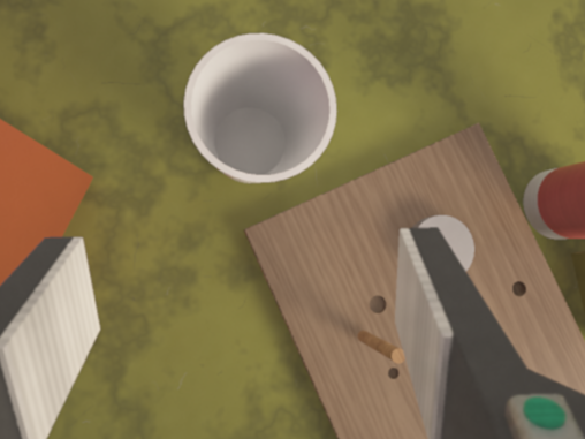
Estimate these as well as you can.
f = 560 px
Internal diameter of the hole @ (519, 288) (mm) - 9 millimetres
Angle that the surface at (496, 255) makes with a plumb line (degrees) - 90 deg
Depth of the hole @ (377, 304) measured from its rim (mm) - 5 millimetres
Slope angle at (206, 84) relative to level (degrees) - 83 deg
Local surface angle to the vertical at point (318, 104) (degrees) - 7 deg
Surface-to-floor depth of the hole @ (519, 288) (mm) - 6 millimetres
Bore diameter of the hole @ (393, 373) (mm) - 6 millimetres
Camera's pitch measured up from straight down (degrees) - 9 deg
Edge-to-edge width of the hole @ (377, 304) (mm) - 10 millimetres
